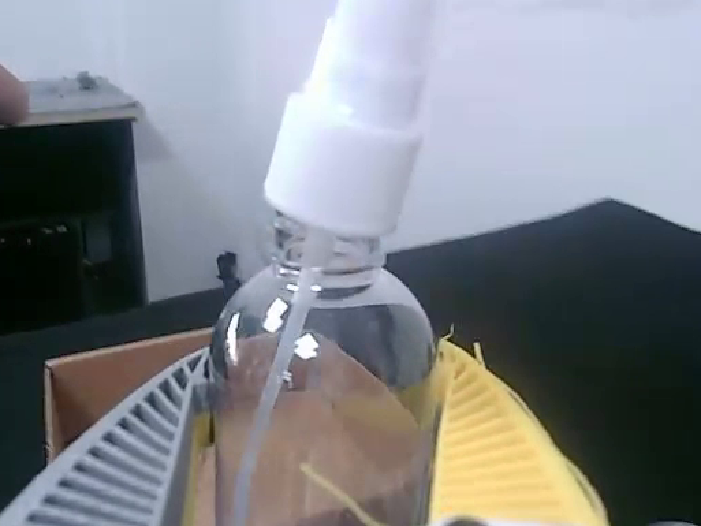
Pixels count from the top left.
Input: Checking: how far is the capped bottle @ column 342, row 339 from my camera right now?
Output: around 10.8 centimetres
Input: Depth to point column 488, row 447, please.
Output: around 10.0 centimetres
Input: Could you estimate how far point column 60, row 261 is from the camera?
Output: around 158.3 centimetres
